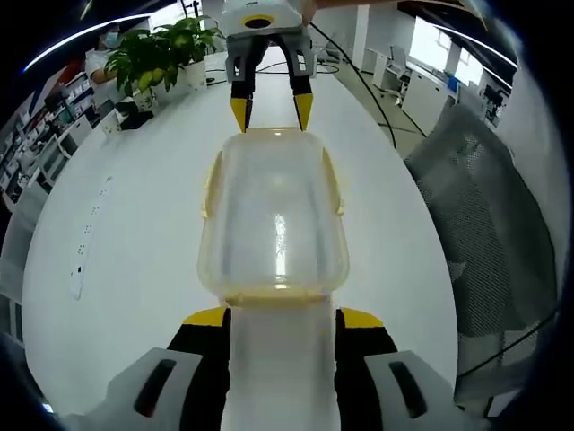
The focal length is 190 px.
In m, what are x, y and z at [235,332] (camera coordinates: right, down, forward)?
(-0.048, 0.108, 0.160)

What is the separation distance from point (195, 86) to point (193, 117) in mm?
202

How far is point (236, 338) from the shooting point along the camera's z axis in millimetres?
157

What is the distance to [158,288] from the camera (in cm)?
17.8

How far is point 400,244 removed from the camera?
209 millimetres

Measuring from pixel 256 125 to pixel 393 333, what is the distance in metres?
0.40

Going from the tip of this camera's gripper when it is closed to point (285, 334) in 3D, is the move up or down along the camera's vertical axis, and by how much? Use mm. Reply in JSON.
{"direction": "down", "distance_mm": 58}

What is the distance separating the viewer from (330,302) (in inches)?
6.98

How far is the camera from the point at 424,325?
0.15 meters

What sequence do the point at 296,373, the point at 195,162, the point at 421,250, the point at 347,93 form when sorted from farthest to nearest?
the point at 347,93 → the point at 195,162 → the point at 421,250 → the point at 296,373

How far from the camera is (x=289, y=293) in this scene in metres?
0.18

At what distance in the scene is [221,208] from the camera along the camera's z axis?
0.23 meters

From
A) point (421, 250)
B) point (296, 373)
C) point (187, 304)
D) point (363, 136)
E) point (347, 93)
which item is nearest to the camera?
point (296, 373)

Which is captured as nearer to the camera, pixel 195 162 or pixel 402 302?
pixel 402 302

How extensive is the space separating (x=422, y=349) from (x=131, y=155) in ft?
2.04

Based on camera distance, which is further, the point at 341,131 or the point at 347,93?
the point at 347,93

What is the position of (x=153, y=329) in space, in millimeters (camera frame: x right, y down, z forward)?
(-149, 122, 153)

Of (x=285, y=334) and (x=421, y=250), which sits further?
(x=421, y=250)

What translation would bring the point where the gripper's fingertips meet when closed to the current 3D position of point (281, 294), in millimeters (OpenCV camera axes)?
(-1, 22, 56)

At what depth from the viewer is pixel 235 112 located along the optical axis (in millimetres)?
190

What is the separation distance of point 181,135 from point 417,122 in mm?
2750

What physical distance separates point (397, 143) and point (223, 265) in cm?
212.7

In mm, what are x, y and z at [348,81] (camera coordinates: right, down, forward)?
(1166, -2561, 2598)

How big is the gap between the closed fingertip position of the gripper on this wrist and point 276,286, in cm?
6.3

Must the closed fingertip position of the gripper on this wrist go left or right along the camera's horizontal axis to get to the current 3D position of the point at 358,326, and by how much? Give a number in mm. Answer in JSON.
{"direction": "right", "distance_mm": 39}

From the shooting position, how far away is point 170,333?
0.15 meters

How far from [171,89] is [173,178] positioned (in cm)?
40.4
